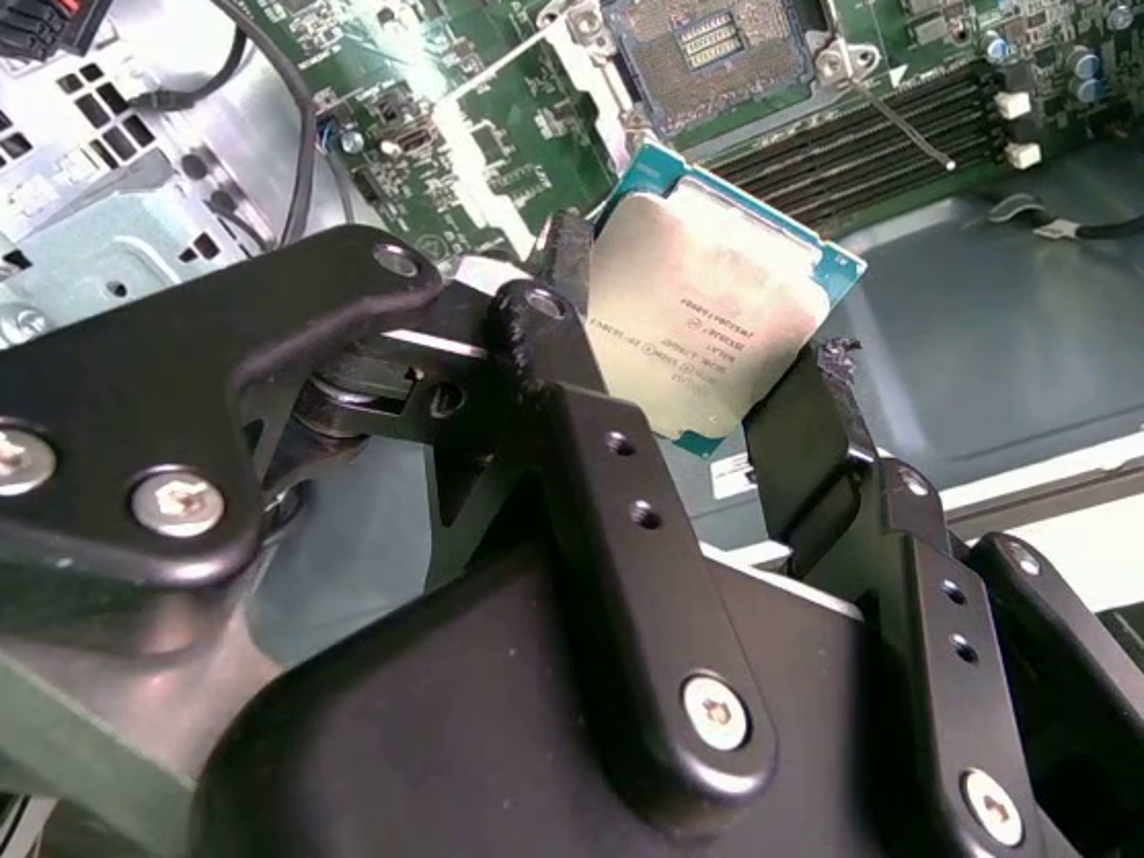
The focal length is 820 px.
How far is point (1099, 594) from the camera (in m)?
0.207
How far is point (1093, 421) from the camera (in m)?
0.209
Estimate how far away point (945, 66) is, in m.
0.281
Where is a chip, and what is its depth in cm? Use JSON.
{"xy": [709, 37], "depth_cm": 27.5}
